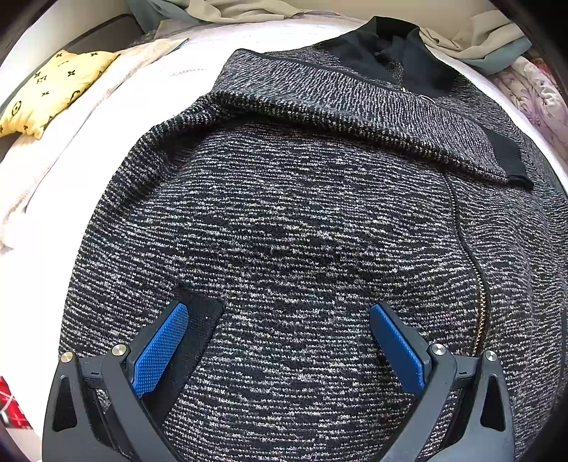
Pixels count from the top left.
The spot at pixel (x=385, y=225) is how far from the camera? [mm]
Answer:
That's 117 mm.
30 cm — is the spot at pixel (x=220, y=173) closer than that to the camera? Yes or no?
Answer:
Yes
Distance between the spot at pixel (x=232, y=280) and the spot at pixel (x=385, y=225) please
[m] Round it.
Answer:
It comes to 0.09 m.
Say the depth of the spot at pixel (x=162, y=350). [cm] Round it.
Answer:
I'd say 7 cm.
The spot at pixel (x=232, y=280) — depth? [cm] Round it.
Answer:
Its depth is about 11 cm.
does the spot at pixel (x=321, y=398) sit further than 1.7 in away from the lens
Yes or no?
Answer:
Yes
